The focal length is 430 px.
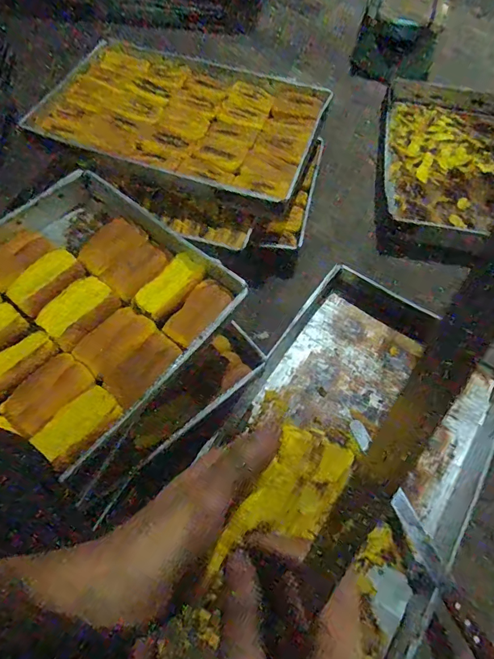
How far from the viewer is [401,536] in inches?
27.44

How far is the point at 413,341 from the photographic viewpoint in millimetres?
877

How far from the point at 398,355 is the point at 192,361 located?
0.444m

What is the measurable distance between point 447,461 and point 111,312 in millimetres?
624

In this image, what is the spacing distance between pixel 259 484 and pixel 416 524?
1.863 feet

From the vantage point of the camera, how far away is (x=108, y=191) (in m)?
0.793

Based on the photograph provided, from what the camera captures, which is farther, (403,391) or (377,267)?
(377,267)

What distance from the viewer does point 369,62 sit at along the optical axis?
1.397m

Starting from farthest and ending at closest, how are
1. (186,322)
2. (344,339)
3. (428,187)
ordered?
(428,187)
(344,339)
(186,322)

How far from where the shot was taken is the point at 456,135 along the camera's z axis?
1198 mm

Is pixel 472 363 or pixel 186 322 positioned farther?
pixel 472 363

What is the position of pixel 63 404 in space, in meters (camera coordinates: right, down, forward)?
(-0.248, 0.101, 0.584)

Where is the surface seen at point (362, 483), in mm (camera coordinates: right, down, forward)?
(200, 266, 750)

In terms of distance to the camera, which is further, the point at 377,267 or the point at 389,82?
the point at 389,82

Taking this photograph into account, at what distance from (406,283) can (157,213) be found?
56.0 cm

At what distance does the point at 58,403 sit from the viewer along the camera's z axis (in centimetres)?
58.4

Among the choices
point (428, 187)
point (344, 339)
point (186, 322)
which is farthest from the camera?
point (428, 187)

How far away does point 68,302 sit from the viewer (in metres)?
0.649

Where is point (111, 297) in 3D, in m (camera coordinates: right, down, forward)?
(-0.209, -0.049, 0.667)

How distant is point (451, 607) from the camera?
620mm

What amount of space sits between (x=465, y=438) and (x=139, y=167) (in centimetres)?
83.5

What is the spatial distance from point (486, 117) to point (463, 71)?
18.9 centimetres

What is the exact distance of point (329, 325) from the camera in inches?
34.11
